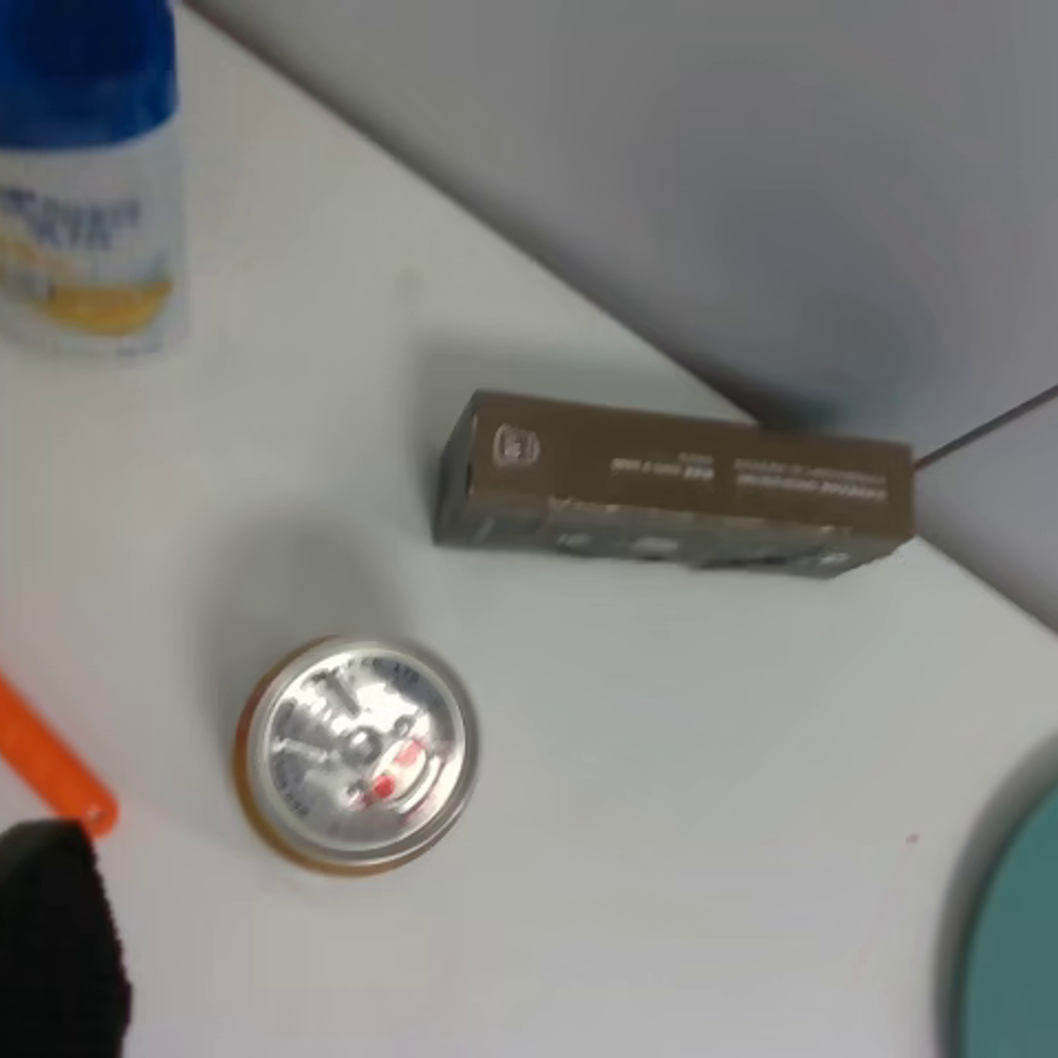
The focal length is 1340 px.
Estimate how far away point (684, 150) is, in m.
0.40
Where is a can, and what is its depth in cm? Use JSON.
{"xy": [355, 732], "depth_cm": 36.1}
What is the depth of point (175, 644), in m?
0.41
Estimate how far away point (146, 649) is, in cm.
40.6
